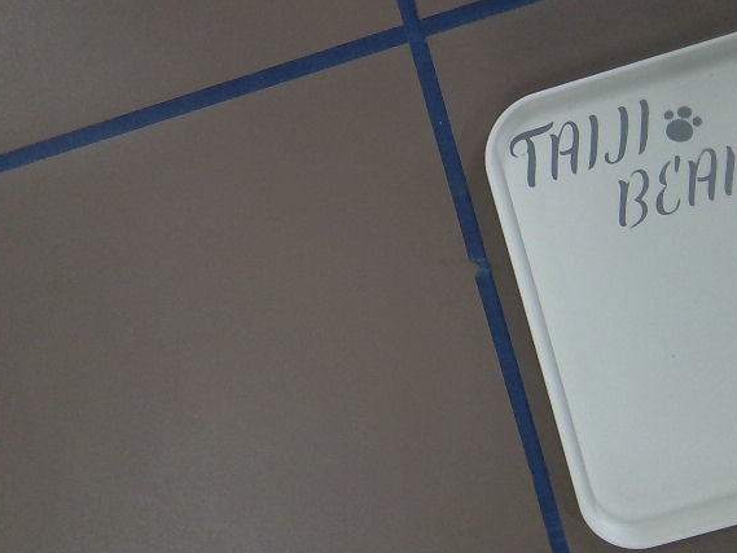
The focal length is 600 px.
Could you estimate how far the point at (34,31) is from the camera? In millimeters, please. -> 336 millimeters.
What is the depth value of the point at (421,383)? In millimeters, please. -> 354 millimeters.
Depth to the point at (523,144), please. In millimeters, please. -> 334 millimeters.
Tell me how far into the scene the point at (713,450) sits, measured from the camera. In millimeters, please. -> 350 millimeters.
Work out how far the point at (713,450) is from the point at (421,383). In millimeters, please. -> 171 millimeters.
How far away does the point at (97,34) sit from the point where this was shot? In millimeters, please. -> 336 millimeters.
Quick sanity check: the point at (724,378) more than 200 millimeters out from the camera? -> Yes.
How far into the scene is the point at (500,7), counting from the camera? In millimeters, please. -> 328 millimeters.
